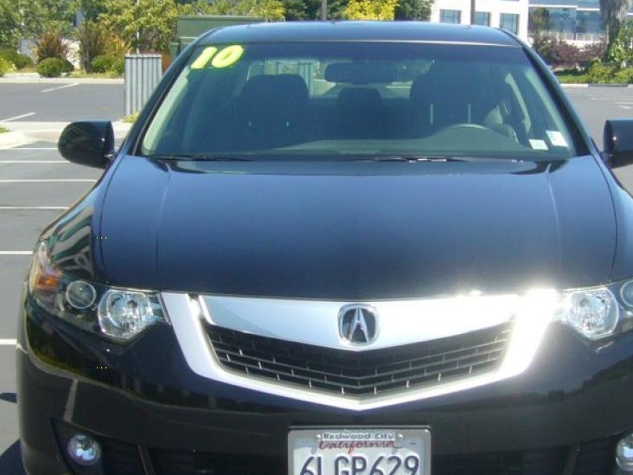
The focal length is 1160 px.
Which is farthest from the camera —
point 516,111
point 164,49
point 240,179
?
point 164,49

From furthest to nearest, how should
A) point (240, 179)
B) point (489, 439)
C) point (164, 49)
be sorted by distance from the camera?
point (164, 49)
point (240, 179)
point (489, 439)

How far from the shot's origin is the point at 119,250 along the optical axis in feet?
10.8

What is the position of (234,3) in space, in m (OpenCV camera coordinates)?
(-4.11, -11.81, 59.17)

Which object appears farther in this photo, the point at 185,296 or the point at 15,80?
the point at 15,80

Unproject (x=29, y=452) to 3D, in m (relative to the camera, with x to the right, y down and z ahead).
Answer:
(-0.81, 0.61, 3.31)

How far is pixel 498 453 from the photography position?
299 centimetres

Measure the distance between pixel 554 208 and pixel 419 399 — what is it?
853 mm

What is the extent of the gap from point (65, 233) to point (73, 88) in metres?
34.0

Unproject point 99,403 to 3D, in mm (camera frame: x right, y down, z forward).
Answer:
(-575, 439, 3094)

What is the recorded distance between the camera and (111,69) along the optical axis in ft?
150

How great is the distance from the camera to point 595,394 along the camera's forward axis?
3.01 meters

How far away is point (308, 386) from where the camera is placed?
117 inches

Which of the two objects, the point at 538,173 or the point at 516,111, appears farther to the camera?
the point at 516,111

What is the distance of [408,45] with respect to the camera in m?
4.84

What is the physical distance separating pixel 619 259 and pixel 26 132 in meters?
18.7

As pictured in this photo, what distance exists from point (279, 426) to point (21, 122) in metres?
21.8

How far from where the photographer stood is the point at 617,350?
306 cm

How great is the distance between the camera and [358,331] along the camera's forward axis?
2.98 m

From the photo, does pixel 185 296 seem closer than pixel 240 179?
Yes

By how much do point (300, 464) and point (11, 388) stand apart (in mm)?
2732

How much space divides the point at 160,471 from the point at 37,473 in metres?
0.42

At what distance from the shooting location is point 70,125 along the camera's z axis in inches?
188
